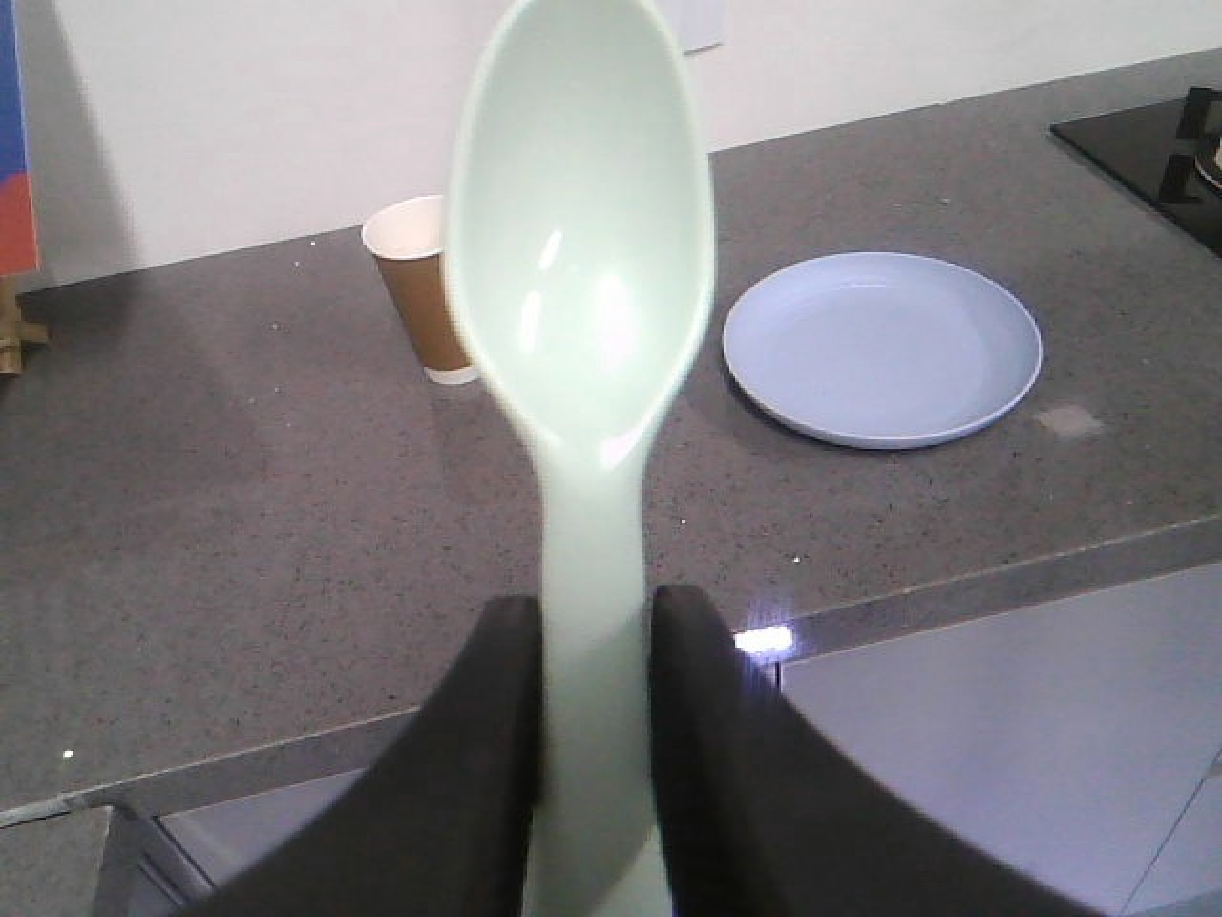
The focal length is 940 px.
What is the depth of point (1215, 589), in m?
0.631
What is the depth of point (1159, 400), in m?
0.647
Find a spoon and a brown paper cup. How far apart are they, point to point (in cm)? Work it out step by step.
Spoon: pixel (579, 220), depth ≈ 15.1 cm
Brown paper cup: pixel (401, 234), depth ≈ 72.2 cm
Gap across the image ≈ 17.9 cm
Depth gap = 72.2 - 15.1 = 57.1 cm
Straight-line distance = √(gap across the image² + depth gap²) = √(17.9² + 57.1²) = 59.8 cm
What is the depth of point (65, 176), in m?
0.898
